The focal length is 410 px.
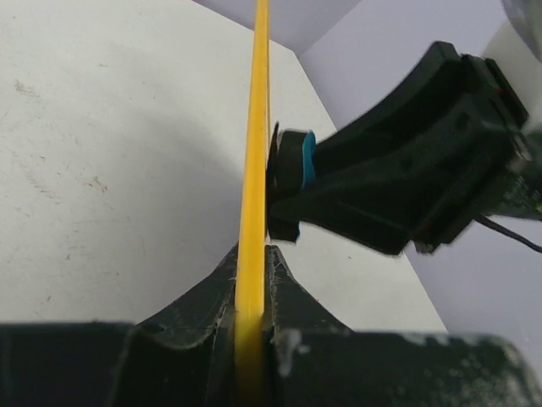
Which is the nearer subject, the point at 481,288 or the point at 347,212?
the point at 347,212

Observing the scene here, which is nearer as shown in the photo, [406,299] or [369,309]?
[369,309]

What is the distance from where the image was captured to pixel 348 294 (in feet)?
1.784

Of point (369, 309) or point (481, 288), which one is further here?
point (481, 288)

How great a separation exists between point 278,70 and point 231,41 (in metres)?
0.126

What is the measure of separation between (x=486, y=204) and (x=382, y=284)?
458 millimetres

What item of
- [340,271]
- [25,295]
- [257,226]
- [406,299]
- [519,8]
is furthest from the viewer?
[406,299]

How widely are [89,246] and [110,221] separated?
30mm

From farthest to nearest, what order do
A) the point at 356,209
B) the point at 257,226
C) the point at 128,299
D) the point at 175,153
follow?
1. the point at 175,153
2. the point at 128,299
3. the point at 356,209
4. the point at 257,226

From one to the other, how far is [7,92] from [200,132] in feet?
0.685

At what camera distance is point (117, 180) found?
357mm

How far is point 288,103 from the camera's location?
0.730m

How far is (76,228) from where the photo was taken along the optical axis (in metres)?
0.305

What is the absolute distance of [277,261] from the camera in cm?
12.4

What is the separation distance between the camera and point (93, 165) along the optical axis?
34.6 centimetres

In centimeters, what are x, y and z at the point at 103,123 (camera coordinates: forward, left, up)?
(37.9, 15.6, 7.4)

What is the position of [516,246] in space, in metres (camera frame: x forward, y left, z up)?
(0.694, -0.422, -0.074)

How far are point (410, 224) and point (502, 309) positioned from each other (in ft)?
2.031

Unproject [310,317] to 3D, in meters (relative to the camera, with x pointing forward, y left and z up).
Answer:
(0.082, -0.008, -0.023)

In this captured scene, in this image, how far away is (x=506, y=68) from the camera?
7.65 inches

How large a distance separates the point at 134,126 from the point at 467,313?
0.666m

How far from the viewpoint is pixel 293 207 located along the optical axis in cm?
22.5

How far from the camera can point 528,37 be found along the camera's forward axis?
6.58 inches
